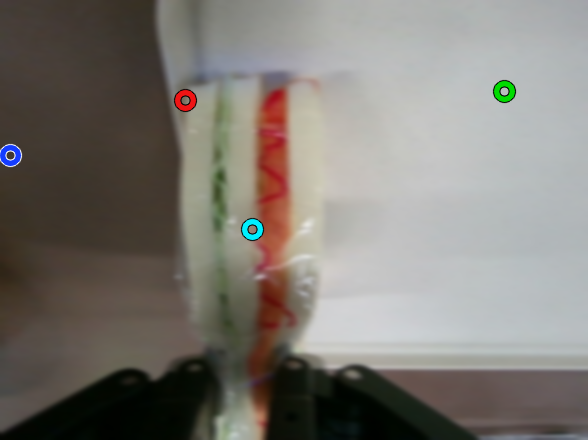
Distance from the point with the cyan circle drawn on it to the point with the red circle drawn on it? Roughly 6.3 centimetres.
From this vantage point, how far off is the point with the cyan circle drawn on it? Roughly 12.7 centimetres.
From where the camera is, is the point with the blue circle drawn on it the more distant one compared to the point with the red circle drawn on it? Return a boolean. True
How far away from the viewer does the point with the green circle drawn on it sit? Roughly 14.7 centimetres.
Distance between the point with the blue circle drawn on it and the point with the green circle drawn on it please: Roughly 22.4 centimetres.
